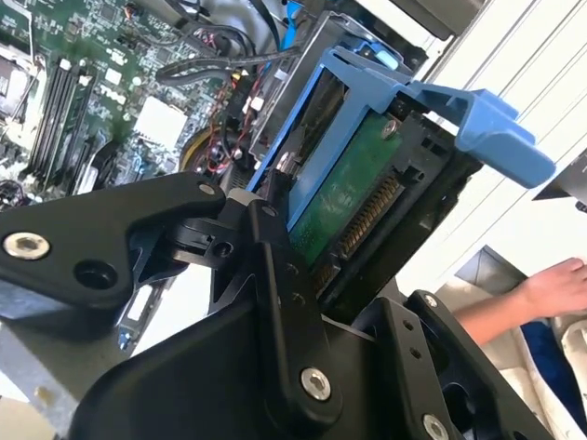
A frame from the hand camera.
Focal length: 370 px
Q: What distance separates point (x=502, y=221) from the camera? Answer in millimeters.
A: Roughly 496 mm from the viewpoint.
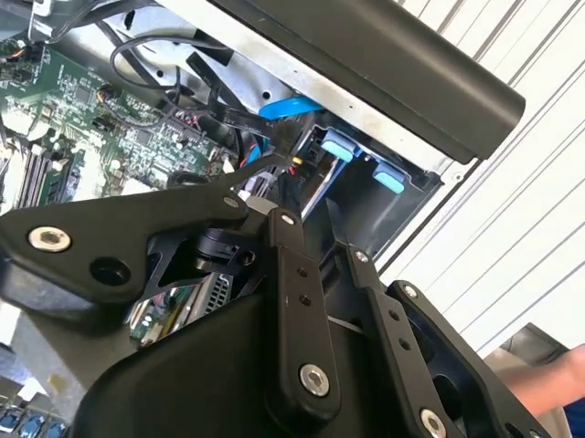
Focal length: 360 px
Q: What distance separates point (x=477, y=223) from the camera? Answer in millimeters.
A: Roughly 364 mm from the viewpoint.
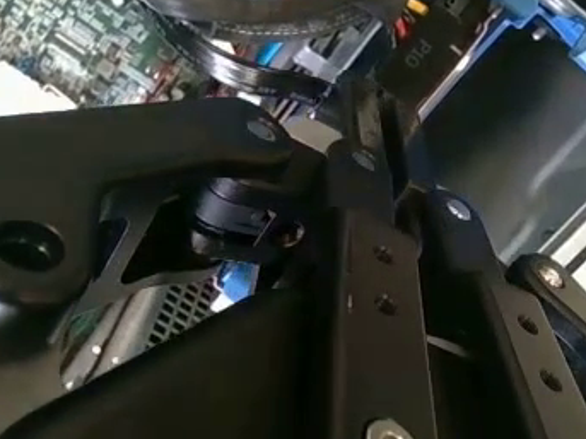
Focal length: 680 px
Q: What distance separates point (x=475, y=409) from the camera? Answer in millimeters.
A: Roughly 86 mm from the viewpoint.
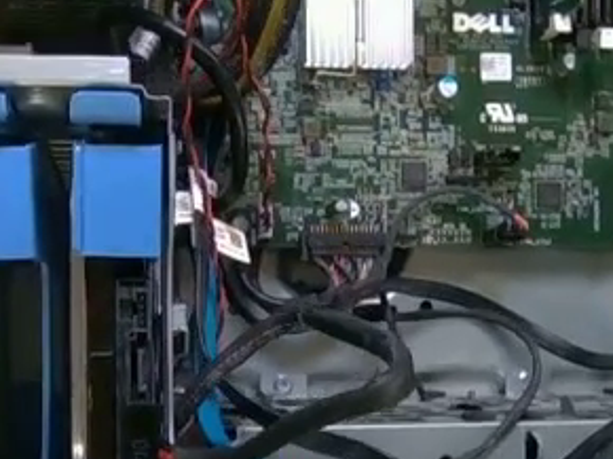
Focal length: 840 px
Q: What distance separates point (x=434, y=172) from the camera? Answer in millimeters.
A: Roughly 358 mm from the viewpoint.
